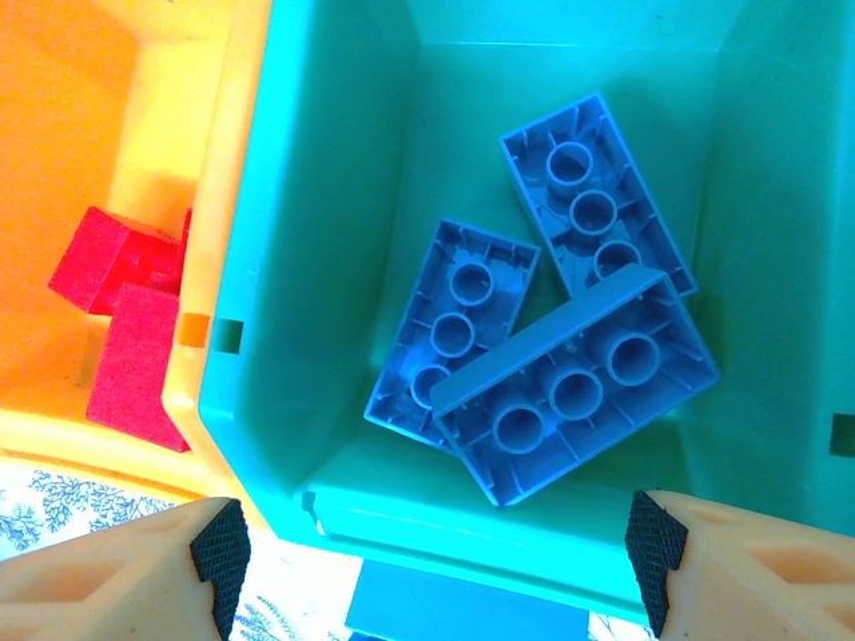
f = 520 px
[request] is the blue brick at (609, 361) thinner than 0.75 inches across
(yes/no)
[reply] No
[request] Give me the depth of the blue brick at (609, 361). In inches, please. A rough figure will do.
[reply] About 5 inches
